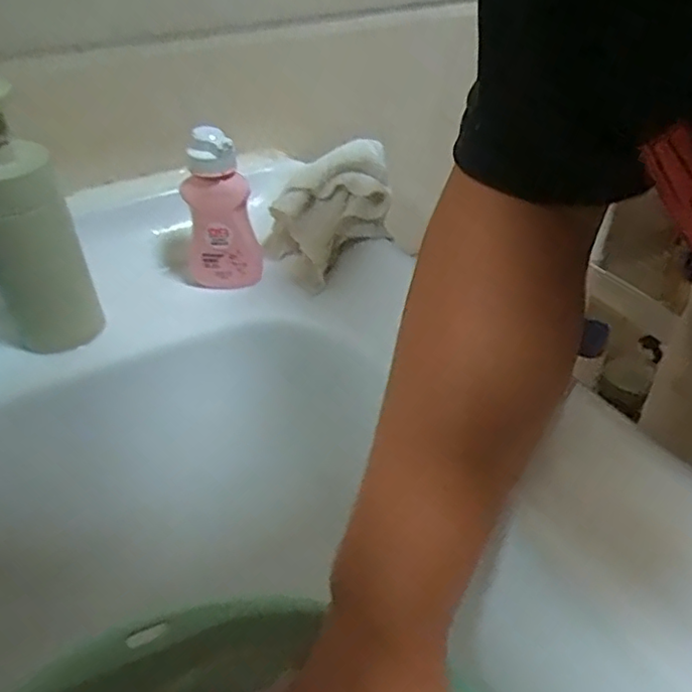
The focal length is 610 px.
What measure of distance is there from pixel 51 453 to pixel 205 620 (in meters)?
0.151

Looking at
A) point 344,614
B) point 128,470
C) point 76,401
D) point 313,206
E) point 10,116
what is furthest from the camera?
point 313,206

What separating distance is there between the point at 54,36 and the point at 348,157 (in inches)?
8.22

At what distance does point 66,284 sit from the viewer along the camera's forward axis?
1.415 ft

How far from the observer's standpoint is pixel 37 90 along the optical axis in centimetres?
35.1

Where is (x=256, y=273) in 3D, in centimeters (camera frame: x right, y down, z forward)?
(-6.6, -5.3, 44.9)

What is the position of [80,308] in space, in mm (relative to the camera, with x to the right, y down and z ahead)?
(-201, -28, 461)

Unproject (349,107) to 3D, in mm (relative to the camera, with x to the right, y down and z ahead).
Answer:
(2, -204, 520)

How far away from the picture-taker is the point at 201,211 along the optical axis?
1.324ft

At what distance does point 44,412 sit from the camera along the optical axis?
1.164ft

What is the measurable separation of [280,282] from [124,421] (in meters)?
0.150

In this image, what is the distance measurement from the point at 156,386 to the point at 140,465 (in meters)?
0.057

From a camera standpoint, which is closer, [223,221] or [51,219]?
[51,219]

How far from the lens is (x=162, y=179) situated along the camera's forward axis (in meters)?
0.475

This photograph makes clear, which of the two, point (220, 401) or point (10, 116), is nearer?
point (10, 116)

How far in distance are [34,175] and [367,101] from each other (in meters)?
0.299

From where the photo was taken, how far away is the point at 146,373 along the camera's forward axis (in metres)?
0.388

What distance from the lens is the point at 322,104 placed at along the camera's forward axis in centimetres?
49.8

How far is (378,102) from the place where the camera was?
1.761 feet

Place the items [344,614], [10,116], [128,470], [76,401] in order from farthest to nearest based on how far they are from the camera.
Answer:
[128,470]
[76,401]
[10,116]
[344,614]

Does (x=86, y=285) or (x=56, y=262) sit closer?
(x=56, y=262)

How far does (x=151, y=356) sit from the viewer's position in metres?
0.390

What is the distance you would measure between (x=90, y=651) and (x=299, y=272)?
0.280 metres
